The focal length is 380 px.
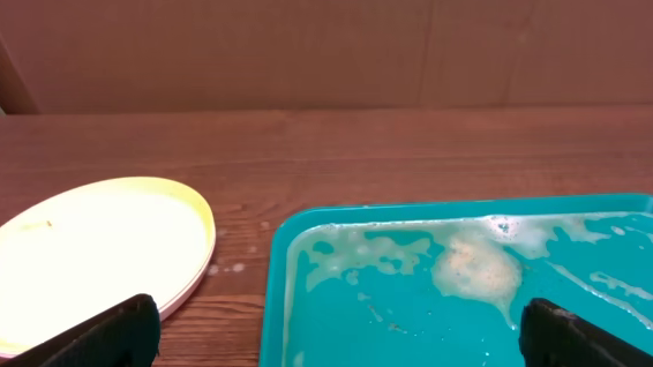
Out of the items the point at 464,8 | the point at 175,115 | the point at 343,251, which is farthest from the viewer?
the point at 175,115

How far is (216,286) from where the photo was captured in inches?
12.29

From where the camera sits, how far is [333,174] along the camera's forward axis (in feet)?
1.483

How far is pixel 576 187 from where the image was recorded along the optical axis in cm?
41.7

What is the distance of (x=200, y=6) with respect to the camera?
540 mm

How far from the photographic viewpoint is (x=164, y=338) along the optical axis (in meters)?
0.273

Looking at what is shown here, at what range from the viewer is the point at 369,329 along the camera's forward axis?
0.271 metres

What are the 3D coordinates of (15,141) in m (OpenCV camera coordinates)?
(-0.439, -0.059, 0.542)

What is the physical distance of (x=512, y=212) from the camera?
371 millimetres

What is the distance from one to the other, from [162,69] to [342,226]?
0.423 metres

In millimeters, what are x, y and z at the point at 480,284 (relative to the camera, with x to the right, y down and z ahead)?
(126, 83, 301)

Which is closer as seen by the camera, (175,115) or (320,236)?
(320,236)

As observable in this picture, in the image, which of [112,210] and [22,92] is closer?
[112,210]

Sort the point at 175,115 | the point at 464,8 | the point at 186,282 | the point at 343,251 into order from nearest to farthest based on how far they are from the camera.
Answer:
1. the point at 186,282
2. the point at 343,251
3. the point at 464,8
4. the point at 175,115

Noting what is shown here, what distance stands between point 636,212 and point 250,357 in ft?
1.304

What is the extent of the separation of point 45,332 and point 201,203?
14.7cm

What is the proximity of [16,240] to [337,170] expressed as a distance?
0.317m

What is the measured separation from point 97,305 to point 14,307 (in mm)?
59

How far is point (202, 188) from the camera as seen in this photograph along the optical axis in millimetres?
432

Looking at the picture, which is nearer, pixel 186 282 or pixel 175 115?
pixel 186 282

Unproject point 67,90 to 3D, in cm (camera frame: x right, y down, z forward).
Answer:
(-43.0, -15.4, 63.3)

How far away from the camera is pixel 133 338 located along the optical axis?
85 millimetres

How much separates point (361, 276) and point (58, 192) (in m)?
0.362
